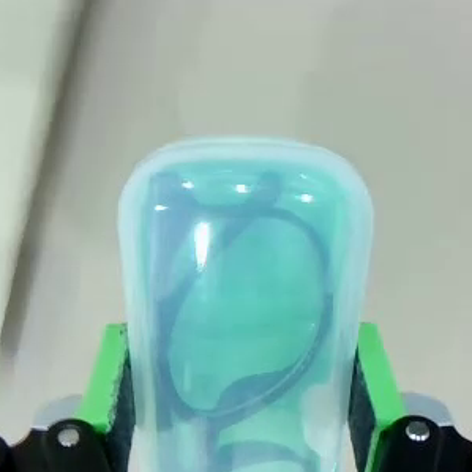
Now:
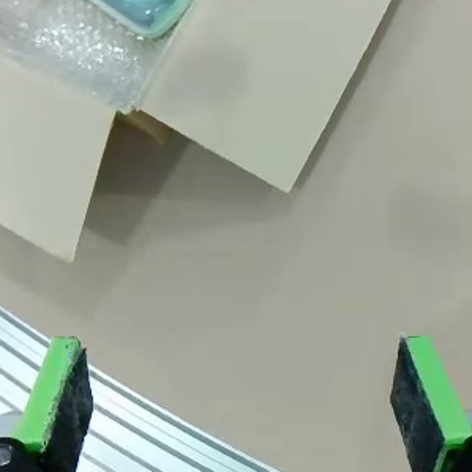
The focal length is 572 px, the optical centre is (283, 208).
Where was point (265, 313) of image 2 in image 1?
out of view
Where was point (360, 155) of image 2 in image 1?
[60, 327]
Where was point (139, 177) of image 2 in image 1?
out of view
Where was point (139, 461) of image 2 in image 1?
out of view
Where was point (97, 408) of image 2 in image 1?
out of view
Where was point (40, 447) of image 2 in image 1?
on the gripper
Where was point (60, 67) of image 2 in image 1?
out of view
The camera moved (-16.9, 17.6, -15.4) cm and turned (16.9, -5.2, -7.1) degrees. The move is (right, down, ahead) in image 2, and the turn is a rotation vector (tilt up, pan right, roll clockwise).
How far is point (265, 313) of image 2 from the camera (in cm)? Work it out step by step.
Same point in image 1: out of view, so can't triangulate
Depth by eye ≈ 42.3 cm
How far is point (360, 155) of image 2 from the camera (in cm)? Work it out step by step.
Same point in image 1: (60, 327)
Lens distortion: too large to triangulate
Depth by eye ≈ 43.0 cm
